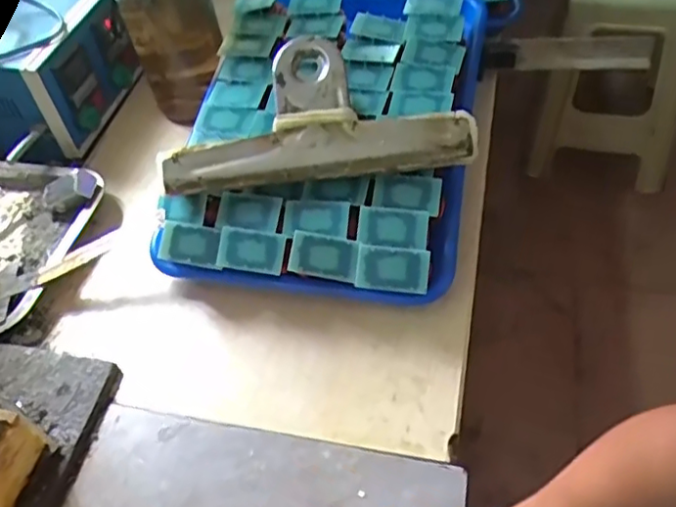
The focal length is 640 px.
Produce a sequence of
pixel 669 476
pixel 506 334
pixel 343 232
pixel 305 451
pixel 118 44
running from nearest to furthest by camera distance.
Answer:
pixel 669 476, pixel 305 451, pixel 343 232, pixel 118 44, pixel 506 334

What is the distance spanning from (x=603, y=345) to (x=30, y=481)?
1.380 metres

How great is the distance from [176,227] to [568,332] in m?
1.244

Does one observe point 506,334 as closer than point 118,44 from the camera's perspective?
No

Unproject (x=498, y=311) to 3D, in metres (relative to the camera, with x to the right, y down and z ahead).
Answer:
(0.377, 0.137, 1.518)

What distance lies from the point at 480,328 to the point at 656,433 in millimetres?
1208

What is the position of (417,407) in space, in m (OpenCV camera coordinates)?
(0.055, 0.107, 0.446)

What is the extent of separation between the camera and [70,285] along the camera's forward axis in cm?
53.5

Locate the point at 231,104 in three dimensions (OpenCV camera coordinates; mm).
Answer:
(-92, -129, 547)

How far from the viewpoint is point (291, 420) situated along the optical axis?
0.439 m

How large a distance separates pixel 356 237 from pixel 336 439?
142 mm

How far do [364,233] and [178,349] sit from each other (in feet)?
0.562

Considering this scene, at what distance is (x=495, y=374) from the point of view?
5.169ft

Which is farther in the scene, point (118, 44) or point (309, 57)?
point (118, 44)

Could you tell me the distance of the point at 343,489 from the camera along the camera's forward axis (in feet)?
1.325

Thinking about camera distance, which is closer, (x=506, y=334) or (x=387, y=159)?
(x=387, y=159)

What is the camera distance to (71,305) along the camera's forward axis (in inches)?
20.76

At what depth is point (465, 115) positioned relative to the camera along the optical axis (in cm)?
45.6

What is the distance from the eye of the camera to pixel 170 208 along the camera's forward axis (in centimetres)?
50.4

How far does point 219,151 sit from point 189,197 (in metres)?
0.050

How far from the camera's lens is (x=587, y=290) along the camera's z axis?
1461 millimetres

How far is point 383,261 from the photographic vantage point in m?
0.453

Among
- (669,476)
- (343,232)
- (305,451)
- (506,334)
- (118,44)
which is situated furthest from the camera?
(506,334)
